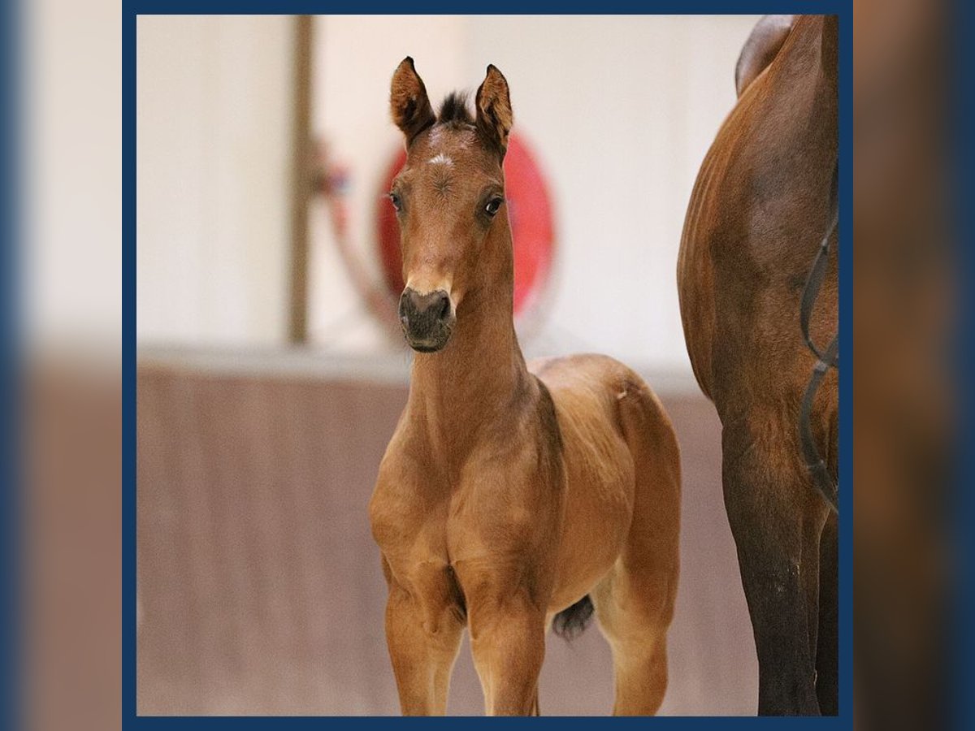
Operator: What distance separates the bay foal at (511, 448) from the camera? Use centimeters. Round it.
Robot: approximately 323 cm
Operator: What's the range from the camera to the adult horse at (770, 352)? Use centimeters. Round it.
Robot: approximately 339 cm
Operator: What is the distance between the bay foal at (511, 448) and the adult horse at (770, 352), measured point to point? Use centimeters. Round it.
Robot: approximately 53 cm
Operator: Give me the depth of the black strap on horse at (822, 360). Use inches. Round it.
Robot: approximately 131 in
